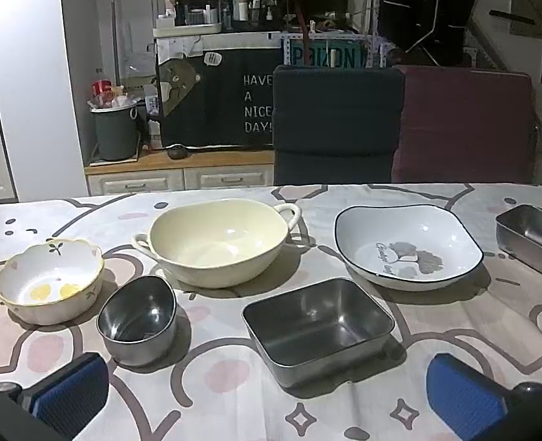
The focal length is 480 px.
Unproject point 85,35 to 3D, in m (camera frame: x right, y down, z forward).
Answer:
(-0.953, -0.969, 2.248)

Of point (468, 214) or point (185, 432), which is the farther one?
point (468, 214)

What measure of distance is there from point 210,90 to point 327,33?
2.037 ft

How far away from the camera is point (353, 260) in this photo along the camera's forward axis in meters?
0.64

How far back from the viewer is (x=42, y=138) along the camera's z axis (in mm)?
2227

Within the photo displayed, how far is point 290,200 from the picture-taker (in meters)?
0.81

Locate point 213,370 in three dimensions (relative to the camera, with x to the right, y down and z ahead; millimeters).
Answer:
(-59, 152, 475)

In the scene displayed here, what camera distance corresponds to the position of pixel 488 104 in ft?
6.76

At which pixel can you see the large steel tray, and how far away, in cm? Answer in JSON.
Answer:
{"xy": [319, 331], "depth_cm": 52.3}

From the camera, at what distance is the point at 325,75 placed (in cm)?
133.6

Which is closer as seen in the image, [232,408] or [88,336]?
[232,408]

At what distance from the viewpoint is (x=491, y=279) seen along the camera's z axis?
23.63 inches

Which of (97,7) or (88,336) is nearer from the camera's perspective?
(88,336)

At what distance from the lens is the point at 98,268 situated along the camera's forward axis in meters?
0.60

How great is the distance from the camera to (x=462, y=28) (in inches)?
80.64

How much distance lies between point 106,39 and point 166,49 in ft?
1.68

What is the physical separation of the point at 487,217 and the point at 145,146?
204.3cm

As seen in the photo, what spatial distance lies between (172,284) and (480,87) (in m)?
1.92
